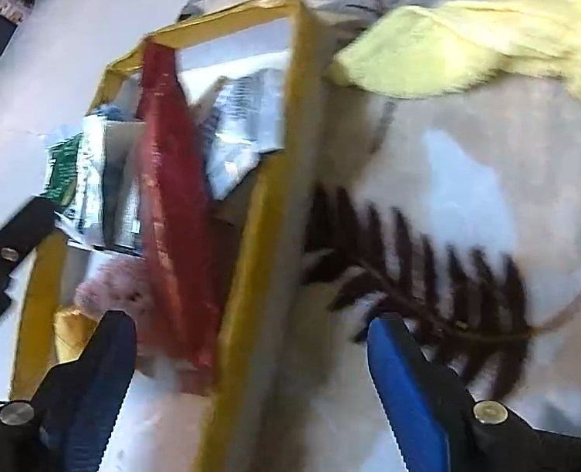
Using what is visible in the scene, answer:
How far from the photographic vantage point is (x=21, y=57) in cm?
181.5

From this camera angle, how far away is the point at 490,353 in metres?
0.17

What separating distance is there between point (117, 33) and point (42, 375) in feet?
4.25

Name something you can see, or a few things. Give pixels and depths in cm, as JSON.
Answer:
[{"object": "patterned blanket", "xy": [507, 221], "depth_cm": 18.5}]

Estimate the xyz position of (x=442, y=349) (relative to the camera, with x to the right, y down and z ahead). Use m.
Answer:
(0.062, 0.047, 0.183)

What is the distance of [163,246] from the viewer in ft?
0.67

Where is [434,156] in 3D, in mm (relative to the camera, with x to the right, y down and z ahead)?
(67, -36, 211)

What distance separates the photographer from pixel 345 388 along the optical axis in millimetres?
201

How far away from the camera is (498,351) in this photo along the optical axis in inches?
6.75

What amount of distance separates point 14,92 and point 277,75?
1.96 meters

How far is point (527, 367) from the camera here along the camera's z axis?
16.4 centimetres

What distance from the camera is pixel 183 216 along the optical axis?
0.679 feet

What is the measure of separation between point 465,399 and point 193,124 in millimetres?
181

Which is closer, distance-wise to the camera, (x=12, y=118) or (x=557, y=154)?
(x=557, y=154)

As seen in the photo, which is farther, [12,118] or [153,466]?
[12,118]

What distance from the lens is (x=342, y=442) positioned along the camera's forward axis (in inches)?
7.60

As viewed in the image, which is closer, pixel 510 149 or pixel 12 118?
pixel 510 149

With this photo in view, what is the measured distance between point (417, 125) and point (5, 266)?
0.631ft
